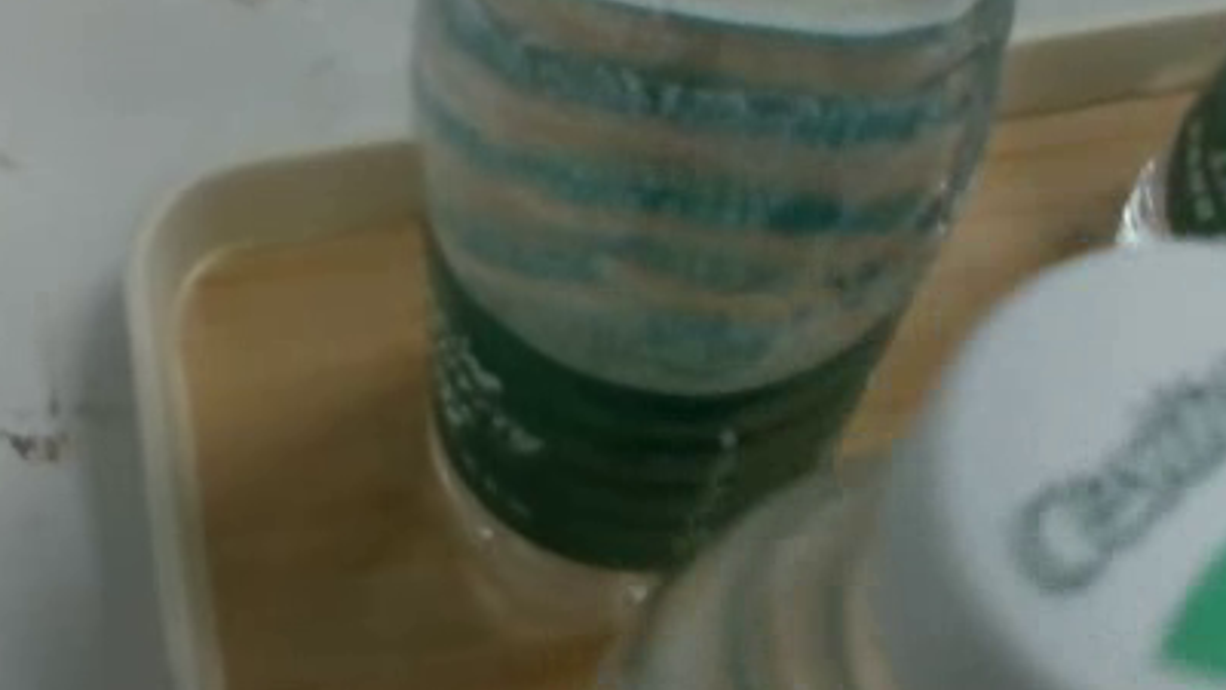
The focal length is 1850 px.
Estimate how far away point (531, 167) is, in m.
0.179
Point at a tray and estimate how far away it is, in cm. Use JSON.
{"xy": [332, 633], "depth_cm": 29.0}
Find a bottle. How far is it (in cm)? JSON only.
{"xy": [715, 10], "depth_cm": 15.9}
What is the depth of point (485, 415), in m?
0.230
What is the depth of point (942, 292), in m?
0.315
